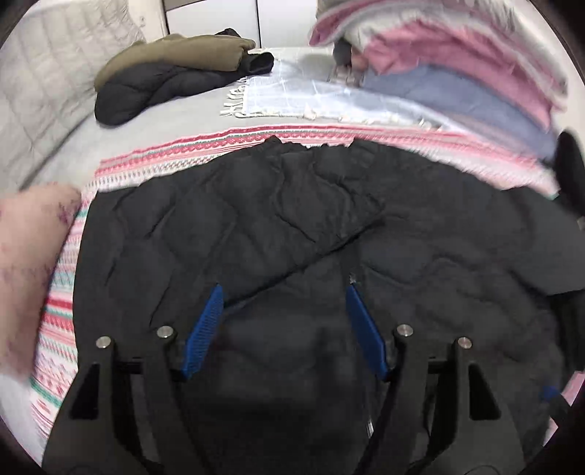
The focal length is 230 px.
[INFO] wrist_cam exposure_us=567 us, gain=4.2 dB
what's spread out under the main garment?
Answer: a striped, patterned cloth
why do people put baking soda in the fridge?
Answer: to absorb odours
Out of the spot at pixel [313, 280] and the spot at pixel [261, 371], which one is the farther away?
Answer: The spot at pixel [313, 280]
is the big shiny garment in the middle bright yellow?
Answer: no, it's black
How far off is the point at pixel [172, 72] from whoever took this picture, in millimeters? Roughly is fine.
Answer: 442 millimetres
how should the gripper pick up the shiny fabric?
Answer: pinch an edge, lift slowly, avoid snagging
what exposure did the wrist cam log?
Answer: 567 us
